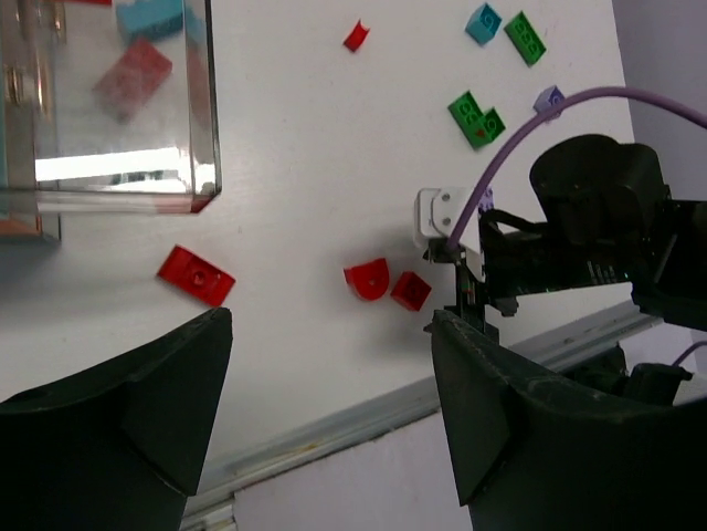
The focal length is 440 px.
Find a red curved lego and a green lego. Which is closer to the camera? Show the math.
Red curved lego: pixel (369, 279), depth: about 45.7 cm
Green lego: pixel (531, 49), depth: about 57.8 cm
Comparison: 45.7 < 57.8
Closer to the camera: red curved lego
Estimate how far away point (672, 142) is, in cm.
68.6
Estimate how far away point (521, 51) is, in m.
0.58
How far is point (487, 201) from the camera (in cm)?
52.3
